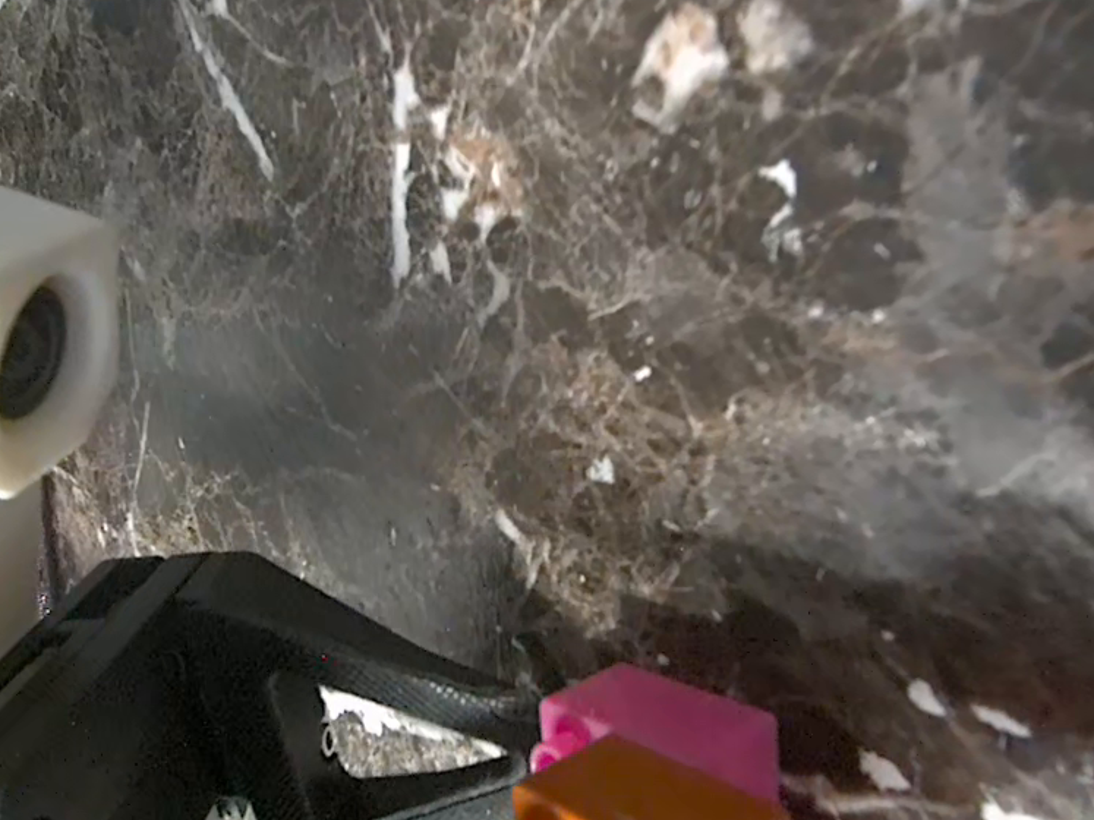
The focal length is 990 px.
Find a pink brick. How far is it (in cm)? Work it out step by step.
Pixel: (703, 729)
Opposite edges: (541, 712), (775, 743)
Apparent size = √((775 - 541)² + (743 - 712)²) = 236 px
Actual size ≈ 3.5 cm
Depth = focal length × actual size / apparent size = 990 × 3.5 / 236 = 14.7 cm
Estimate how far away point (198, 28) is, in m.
0.247
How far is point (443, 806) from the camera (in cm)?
18.6
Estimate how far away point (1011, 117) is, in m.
0.104
